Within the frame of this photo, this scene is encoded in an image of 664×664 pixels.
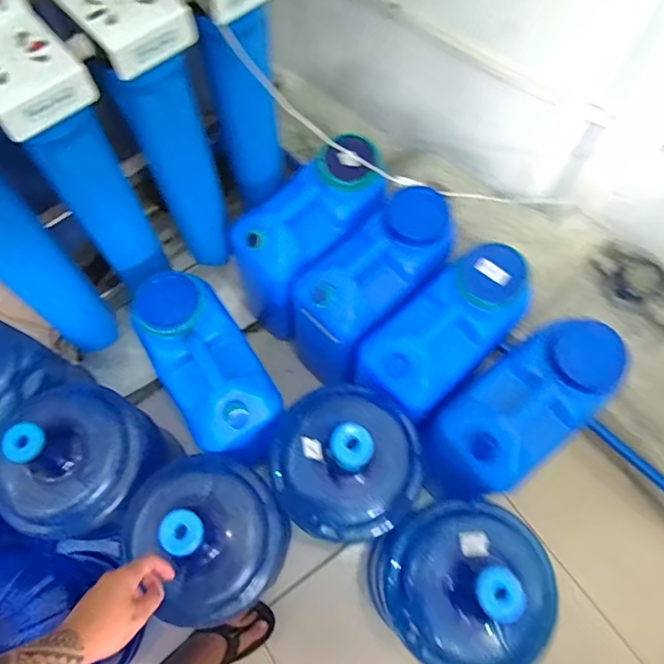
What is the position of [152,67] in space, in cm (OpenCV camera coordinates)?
(-23.0, -33.9, 64.7)

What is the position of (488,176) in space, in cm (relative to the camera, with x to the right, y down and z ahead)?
(35.0, -35.0, 117.7)

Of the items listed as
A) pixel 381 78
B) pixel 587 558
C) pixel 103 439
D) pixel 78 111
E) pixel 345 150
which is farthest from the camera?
pixel 381 78

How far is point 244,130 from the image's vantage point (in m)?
0.916

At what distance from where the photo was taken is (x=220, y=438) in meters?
0.823

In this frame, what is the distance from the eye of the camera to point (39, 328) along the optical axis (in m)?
0.926

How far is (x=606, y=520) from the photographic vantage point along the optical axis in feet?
3.439

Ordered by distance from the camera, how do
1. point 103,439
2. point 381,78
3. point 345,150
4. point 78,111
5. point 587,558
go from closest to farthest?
point 78,111 → point 103,439 → point 345,150 → point 587,558 → point 381,78

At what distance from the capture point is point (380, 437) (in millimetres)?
819

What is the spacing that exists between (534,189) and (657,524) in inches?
28.24

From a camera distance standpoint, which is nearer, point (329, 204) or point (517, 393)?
point (517, 393)

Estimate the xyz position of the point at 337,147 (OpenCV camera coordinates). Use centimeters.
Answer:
(1.0, -33.4, 93.3)

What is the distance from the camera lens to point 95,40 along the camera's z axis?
61.3cm

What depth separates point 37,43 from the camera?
1.961 feet

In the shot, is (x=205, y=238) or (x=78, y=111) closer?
(x=78, y=111)

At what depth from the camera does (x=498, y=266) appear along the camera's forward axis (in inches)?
34.57

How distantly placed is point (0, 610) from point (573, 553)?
39.60 inches

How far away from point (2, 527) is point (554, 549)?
103.0 cm

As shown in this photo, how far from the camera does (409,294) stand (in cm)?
94.4

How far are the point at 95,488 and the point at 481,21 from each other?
103.1cm

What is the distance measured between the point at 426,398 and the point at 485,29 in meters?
0.667

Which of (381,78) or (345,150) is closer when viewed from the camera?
(345,150)

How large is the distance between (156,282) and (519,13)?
2.555ft
